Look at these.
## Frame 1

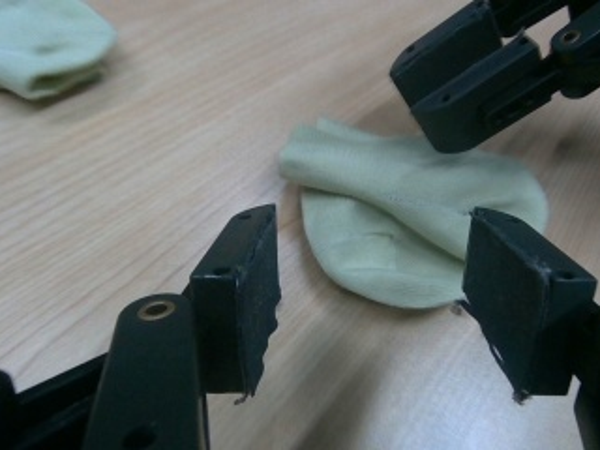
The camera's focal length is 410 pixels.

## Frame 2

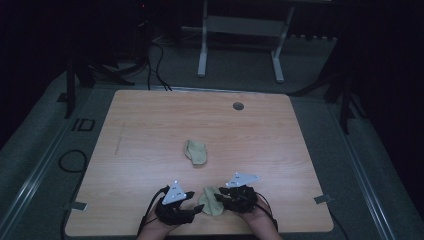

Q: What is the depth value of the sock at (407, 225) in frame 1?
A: 14.2 cm
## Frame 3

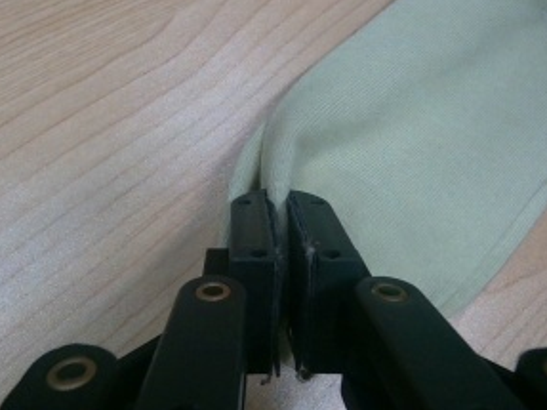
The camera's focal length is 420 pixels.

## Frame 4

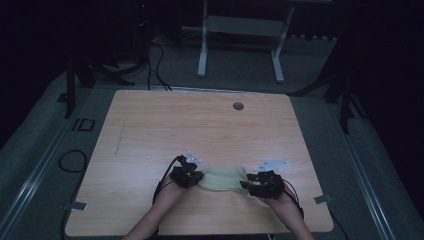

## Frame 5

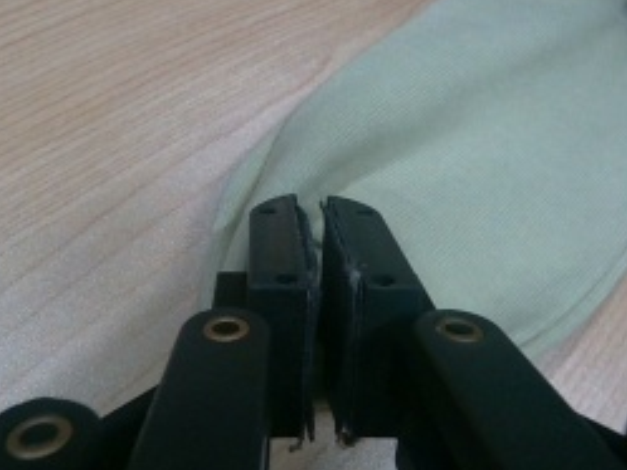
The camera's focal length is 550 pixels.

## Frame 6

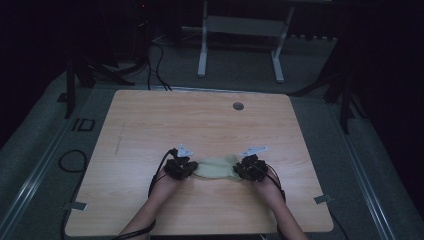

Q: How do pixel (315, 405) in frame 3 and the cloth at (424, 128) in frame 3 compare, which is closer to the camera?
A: Pixel (315, 405) in frame 3
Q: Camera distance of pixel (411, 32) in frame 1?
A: 25.0 cm
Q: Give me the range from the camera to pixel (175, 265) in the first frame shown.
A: 13.6 cm
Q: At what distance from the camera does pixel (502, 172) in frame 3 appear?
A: 12.9 cm
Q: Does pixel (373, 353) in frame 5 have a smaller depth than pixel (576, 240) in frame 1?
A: Yes
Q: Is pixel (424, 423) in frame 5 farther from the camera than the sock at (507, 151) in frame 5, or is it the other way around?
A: The sock at (507, 151) in frame 5
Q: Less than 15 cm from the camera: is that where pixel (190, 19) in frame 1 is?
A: No
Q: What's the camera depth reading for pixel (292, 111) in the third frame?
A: 11.1 cm
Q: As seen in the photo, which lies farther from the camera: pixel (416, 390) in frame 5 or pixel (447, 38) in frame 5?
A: Pixel (447, 38) in frame 5
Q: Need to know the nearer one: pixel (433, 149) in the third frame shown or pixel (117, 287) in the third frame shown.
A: Pixel (117, 287) in the third frame shown
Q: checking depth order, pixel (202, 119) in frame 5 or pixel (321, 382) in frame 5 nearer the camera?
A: Pixel (321, 382) in frame 5
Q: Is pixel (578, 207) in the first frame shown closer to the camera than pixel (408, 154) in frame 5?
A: No
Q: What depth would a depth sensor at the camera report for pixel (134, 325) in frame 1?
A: 6.5 cm
